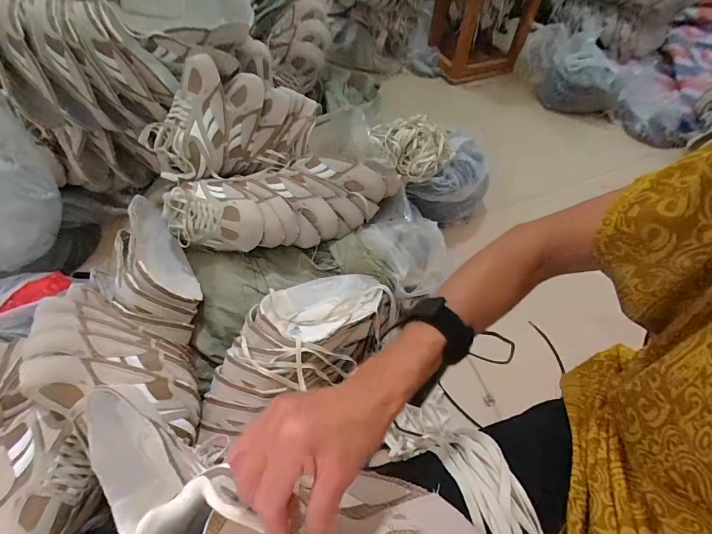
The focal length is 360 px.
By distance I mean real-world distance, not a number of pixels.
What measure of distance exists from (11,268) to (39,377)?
1.361 ft

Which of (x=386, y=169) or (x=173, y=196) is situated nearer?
(x=173, y=196)

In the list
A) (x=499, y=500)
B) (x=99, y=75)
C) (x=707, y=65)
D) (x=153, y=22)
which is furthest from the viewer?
(x=707, y=65)

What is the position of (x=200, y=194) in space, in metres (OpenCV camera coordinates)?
(-0.303, -0.142, 0.711)

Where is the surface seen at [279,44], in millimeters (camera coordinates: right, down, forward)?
(-215, -626, 1025)

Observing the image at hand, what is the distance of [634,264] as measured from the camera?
0.255 metres

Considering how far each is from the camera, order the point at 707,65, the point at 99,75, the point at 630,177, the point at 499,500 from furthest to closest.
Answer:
1. the point at 707,65
2. the point at 630,177
3. the point at 99,75
4. the point at 499,500

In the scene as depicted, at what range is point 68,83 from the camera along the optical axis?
68.7 cm

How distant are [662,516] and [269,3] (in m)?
1.224

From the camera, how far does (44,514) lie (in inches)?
18.35

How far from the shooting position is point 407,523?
0.880ft

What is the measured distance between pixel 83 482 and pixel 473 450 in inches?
21.75

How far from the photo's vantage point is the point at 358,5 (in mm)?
1243

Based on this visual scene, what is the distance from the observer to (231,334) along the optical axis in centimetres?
70.1

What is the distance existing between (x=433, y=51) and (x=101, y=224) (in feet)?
4.020

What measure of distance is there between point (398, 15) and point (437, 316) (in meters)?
1.485

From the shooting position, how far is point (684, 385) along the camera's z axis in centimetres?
22.0

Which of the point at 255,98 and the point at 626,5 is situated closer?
the point at 255,98

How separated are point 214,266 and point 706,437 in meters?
0.737

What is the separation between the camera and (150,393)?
507 mm

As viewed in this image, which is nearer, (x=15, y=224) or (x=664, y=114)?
(x=15, y=224)

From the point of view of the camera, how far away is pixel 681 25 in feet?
5.904

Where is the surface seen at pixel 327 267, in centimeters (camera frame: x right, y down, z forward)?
(-5.9, 0.1, 74.9)
